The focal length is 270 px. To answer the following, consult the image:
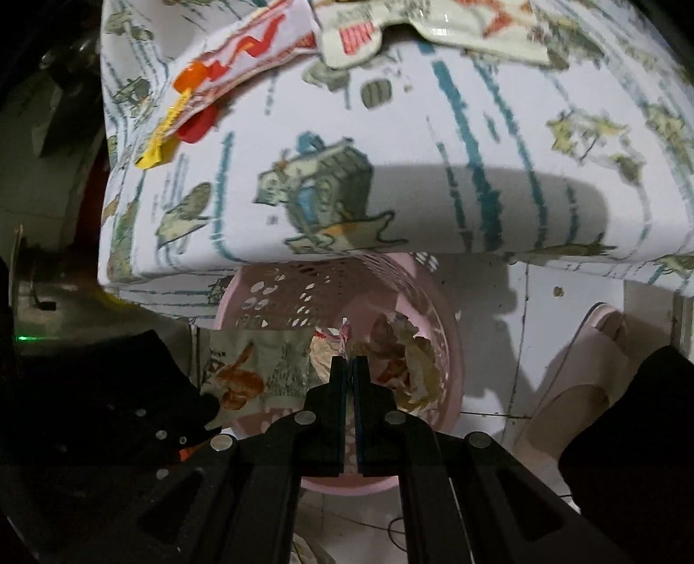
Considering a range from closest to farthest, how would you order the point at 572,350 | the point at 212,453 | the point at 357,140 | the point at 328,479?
the point at 212,453
the point at 357,140
the point at 328,479
the point at 572,350

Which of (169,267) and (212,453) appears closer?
(212,453)

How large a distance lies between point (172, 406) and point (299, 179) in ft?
0.467

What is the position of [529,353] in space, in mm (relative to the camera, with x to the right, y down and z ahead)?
(272, 103, 325)

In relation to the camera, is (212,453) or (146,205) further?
(146,205)

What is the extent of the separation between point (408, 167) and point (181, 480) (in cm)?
11.2

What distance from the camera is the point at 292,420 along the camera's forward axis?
0.245ft

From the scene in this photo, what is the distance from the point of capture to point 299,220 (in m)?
0.092

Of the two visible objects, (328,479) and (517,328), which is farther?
(517,328)

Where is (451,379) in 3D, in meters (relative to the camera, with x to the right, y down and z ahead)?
(0.074, 0.068, 0.172)

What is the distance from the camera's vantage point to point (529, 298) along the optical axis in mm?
335

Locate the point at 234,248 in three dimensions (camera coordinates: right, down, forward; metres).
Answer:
(-0.047, -0.014, 0.105)

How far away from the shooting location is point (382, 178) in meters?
0.082

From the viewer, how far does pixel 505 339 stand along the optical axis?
34.4 cm

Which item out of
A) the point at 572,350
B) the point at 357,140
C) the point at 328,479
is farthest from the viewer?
the point at 572,350

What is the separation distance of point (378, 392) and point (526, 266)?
363 mm

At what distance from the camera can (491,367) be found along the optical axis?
347 millimetres

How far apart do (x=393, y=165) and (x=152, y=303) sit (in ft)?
0.926

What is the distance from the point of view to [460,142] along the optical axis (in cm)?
7.4

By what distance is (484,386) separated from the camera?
0.348 m

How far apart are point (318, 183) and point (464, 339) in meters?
0.353

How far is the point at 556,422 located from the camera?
0.244 meters

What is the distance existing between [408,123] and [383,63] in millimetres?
40
